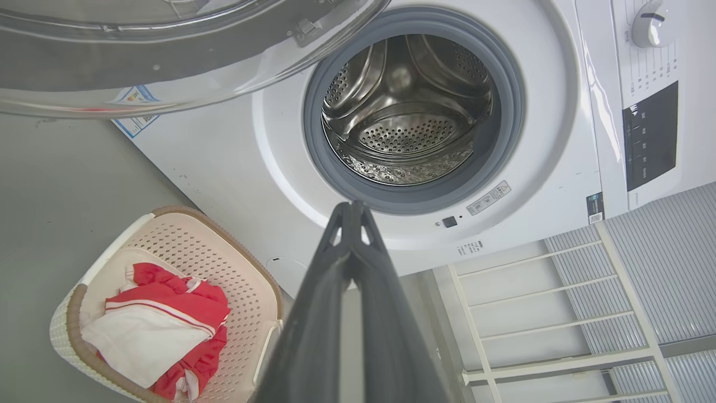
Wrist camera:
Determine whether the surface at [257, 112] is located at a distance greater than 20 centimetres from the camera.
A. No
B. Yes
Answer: B.
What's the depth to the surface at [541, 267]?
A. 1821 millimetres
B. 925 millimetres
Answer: A.
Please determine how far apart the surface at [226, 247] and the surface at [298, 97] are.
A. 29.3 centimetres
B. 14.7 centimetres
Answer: A.
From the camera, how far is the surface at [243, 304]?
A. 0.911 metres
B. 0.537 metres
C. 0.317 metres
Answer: B.
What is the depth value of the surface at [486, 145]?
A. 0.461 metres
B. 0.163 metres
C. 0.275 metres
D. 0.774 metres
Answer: A.
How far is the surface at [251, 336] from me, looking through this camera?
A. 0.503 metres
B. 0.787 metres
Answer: A.
